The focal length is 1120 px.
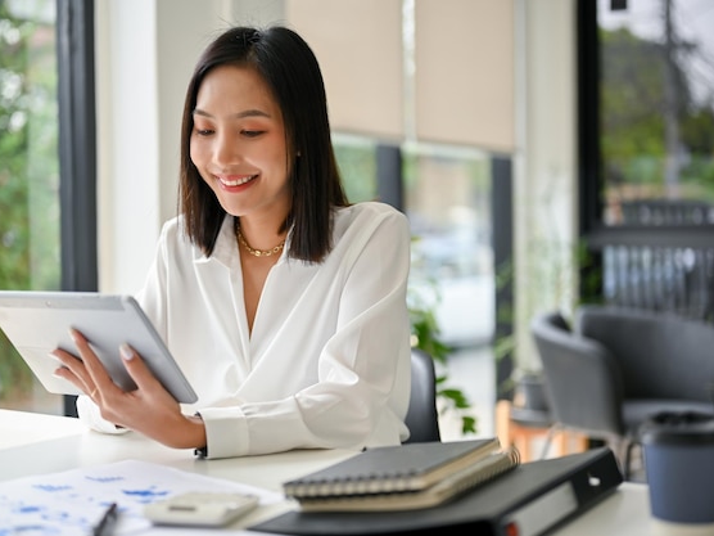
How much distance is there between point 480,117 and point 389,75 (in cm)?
91

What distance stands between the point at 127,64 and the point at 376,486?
2.33 metres

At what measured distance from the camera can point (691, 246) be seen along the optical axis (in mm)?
5427

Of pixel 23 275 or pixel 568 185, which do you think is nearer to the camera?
pixel 23 275

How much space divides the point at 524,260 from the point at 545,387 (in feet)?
4.05

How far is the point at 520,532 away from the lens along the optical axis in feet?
4.16

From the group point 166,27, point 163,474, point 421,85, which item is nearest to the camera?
point 163,474

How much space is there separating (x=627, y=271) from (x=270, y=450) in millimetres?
4205

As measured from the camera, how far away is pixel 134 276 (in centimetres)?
338

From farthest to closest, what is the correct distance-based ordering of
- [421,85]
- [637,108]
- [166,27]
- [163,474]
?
[637,108] > [421,85] > [166,27] > [163,474]

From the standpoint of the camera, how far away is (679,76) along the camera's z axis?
5.46 meters

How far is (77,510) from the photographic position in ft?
4.64

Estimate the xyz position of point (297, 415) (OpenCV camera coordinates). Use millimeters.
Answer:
(-98, 242, 1841)

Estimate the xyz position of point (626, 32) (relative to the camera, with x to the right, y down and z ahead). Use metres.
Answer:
(1.35, -1.18, 5.66)

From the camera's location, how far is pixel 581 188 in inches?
230

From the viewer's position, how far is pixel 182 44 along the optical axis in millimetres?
3360

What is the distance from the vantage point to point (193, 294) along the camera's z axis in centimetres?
224

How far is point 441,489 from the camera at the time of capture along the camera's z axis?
1.30 m

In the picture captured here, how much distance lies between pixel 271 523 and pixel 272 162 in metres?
0.98

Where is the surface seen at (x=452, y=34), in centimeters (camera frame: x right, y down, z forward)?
(42, -103, 494)

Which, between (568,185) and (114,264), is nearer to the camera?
(114,264)

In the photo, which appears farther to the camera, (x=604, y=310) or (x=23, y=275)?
(x=604, y=310)

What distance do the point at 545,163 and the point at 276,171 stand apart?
12.5 ft
